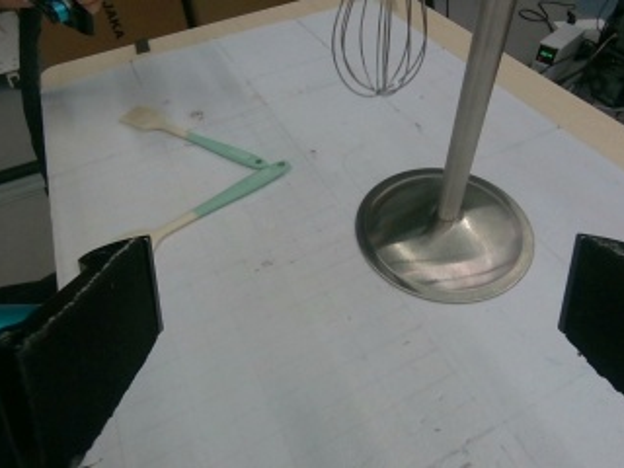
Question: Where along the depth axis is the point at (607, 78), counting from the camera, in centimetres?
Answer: 145.7 centimetres

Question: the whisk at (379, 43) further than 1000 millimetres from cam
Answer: no

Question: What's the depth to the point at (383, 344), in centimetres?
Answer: 29.9 centimetres

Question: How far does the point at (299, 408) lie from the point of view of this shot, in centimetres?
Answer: 27.5 centimetres

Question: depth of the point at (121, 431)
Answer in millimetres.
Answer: 271 millimetres

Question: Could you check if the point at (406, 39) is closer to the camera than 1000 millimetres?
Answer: yes

